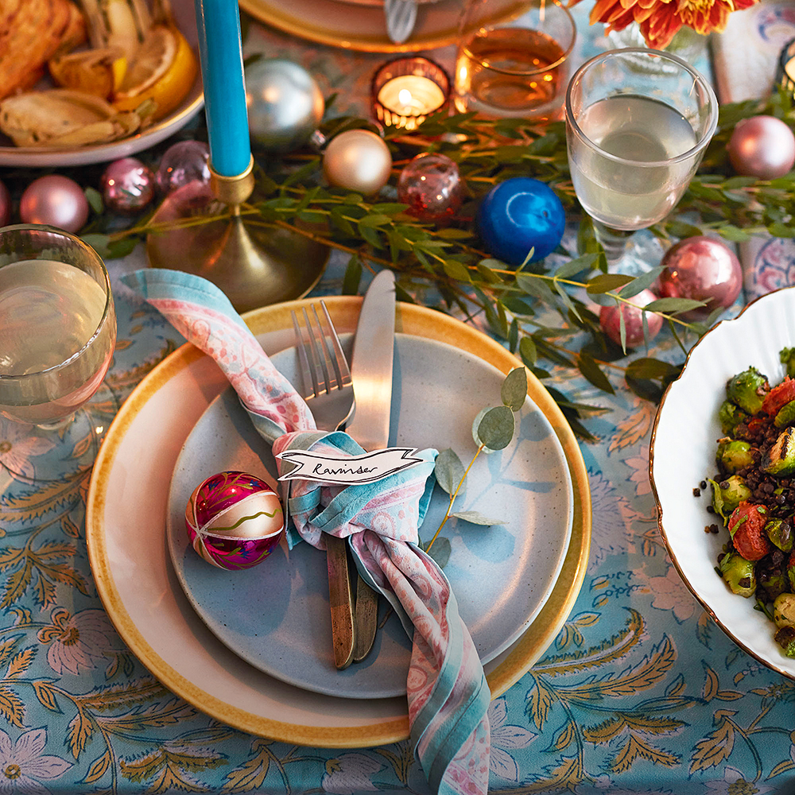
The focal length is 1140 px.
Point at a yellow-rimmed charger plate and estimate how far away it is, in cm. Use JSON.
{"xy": [161, 595], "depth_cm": 56.6}
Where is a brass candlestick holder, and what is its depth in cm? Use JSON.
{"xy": [234, 244], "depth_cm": 69.7}
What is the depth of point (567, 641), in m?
0.594
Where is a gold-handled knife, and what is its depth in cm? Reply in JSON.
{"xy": [370, 416], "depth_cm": 60.2}
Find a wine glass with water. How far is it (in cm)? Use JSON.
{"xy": [634, 138], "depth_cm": 68.2}
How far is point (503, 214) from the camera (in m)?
0.682
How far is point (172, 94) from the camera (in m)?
0.741
